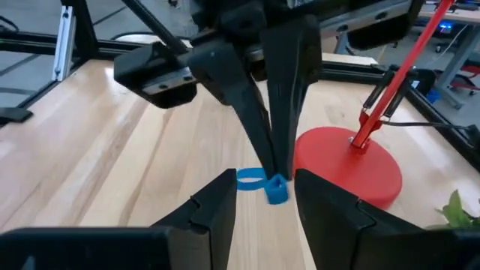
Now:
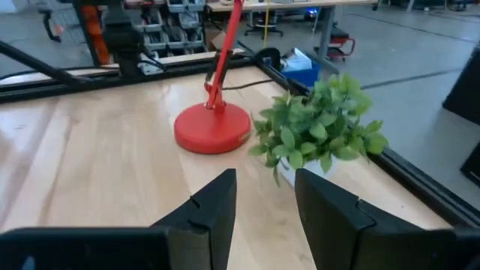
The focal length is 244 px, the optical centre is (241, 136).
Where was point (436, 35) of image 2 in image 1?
out of view
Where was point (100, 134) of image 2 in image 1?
[201, 129]
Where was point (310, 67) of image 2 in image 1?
hidden
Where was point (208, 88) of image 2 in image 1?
[363, 117]
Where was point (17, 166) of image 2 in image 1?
[111, 142]
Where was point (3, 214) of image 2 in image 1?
[84, 204]
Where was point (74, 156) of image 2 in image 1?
[169, 150]
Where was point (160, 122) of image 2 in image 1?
hidden
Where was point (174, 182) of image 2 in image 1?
[284, 241]
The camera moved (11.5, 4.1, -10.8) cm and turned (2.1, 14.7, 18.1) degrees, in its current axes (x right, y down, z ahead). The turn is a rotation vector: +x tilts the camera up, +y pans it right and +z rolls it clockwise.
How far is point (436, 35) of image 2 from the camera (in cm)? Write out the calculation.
In image 1: out of view, so can't triangulate
Estimated depth ≈ 388.3 cm
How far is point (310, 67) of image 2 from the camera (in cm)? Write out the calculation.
In image 1: hidden, so can't triangulate
Estimated depth ≈ 234.1 cm
